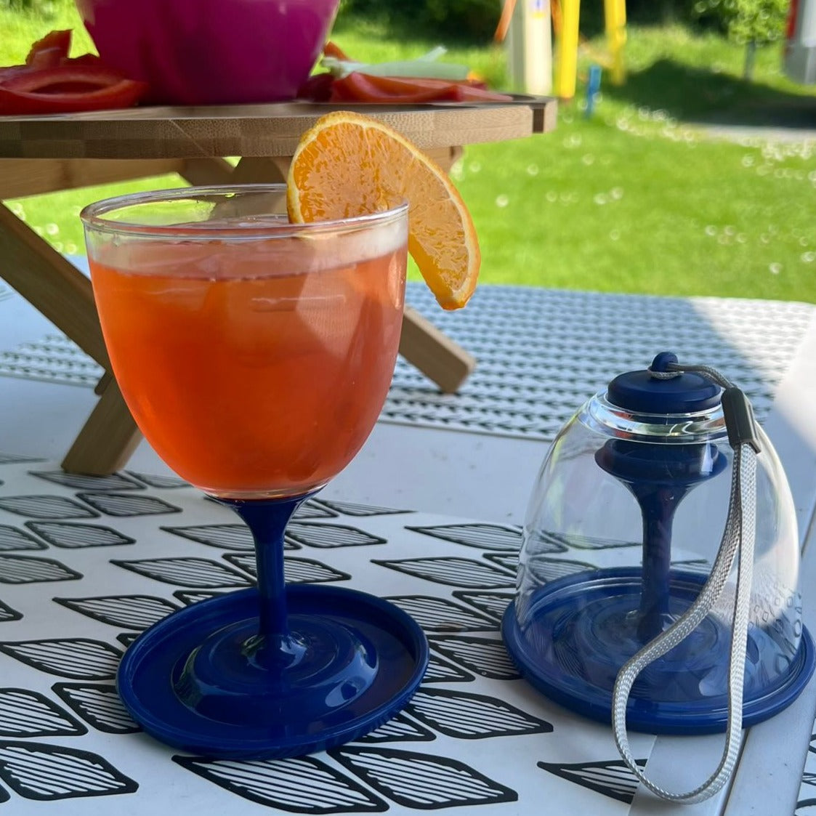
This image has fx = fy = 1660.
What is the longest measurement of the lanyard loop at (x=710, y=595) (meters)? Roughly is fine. That's around 0.11 m.
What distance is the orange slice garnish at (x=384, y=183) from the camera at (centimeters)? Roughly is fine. It's 44 cm away.
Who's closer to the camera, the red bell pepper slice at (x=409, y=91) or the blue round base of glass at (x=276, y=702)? The blue round base of glass sits closer.
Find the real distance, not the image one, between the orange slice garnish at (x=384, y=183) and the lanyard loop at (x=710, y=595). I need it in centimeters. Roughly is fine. I'd say 14 cm.
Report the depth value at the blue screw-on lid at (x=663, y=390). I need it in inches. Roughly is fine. Depth: 18 in.
